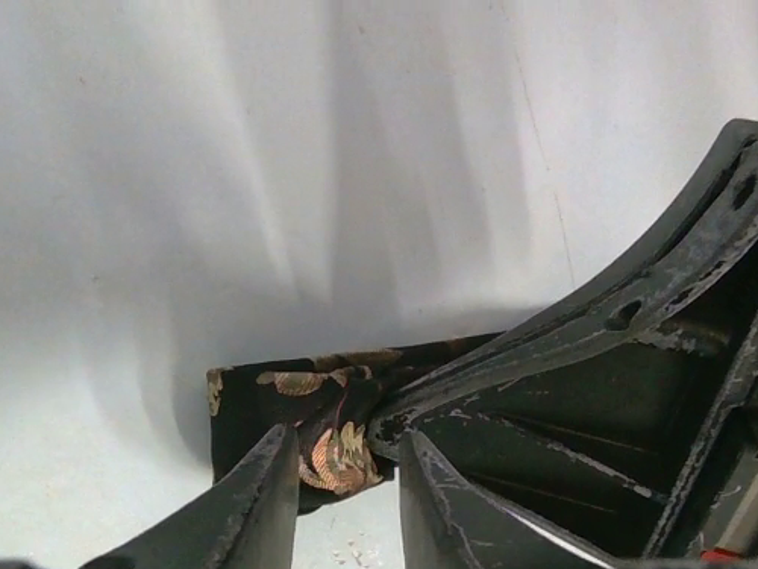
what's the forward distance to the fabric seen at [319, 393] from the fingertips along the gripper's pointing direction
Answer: roughly 2.7 cm
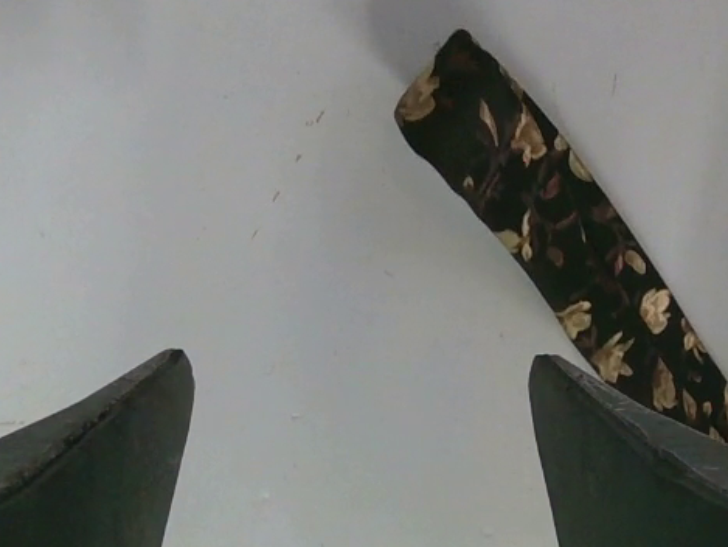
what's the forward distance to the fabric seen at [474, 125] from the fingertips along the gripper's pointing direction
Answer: roughly 12.8 cm
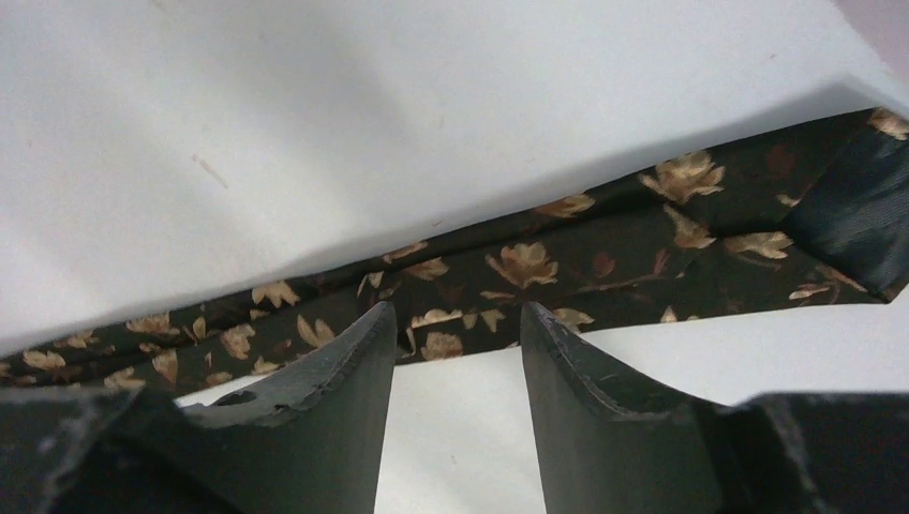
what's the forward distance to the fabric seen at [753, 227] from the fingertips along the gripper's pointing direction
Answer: roughly 4.8 cm
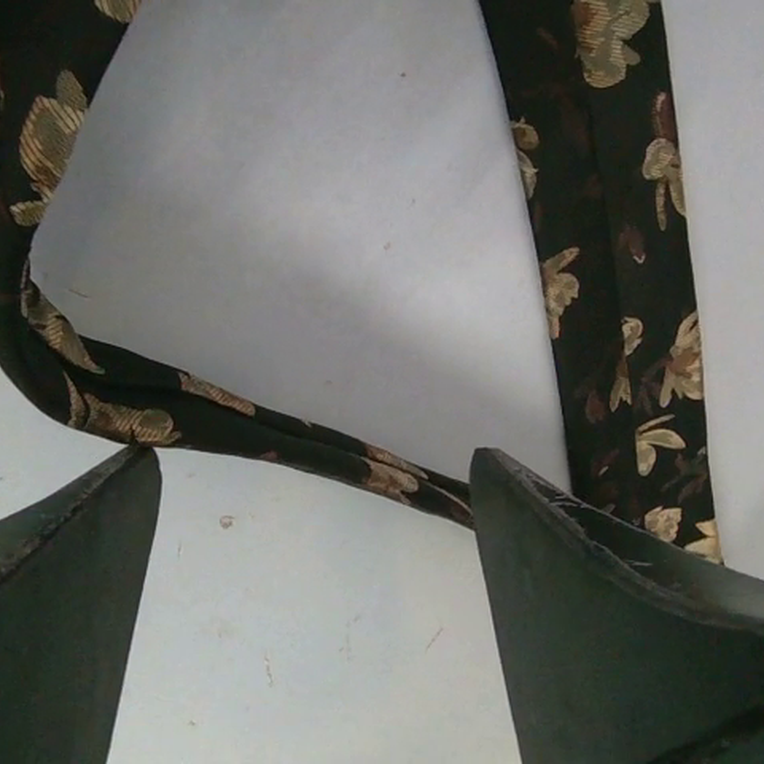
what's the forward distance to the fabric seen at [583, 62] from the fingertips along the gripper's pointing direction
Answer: roughly 10.1 cm
